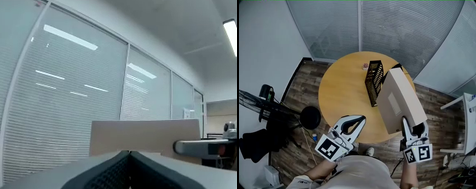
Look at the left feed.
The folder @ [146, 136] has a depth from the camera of 0.23 m.
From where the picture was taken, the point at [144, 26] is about 1.94 m away.
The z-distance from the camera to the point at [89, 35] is 1.30 m.
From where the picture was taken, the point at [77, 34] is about 1.22 m away.
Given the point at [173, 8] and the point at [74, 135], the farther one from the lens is the point at [173, 8].
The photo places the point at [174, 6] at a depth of 2.04 m.
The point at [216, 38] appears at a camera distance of 2.47 m.
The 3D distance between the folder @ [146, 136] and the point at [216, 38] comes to 3.65 m.
